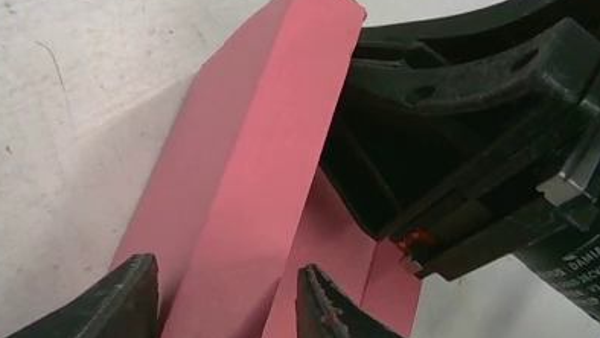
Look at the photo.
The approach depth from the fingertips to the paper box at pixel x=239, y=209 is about 16 millimeters.
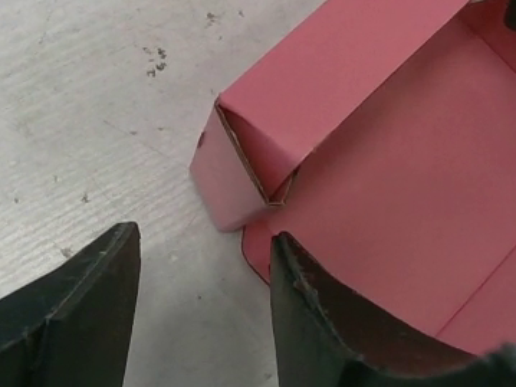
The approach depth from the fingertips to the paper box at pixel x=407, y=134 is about 66 millimeters.
